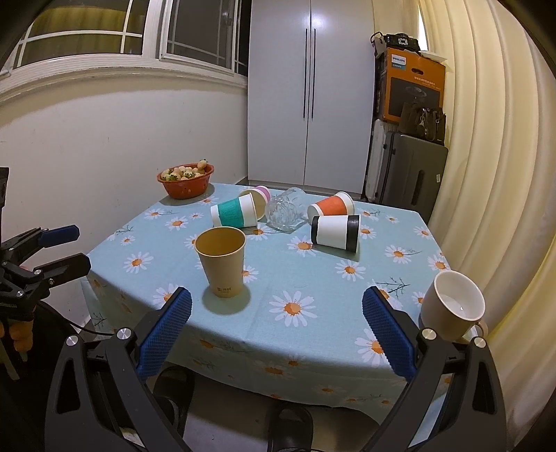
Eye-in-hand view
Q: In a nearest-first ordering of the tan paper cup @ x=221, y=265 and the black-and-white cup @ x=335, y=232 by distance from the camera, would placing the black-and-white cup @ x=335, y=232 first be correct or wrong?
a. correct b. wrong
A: b. wrong
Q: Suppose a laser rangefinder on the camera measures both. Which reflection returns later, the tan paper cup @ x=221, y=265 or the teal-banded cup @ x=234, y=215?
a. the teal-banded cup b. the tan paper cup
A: a. the teal-banded cup
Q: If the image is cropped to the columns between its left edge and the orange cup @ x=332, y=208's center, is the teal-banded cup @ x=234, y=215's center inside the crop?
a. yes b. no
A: a. yes
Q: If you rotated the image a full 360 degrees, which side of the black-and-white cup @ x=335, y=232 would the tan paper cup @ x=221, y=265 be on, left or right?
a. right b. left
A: b. left
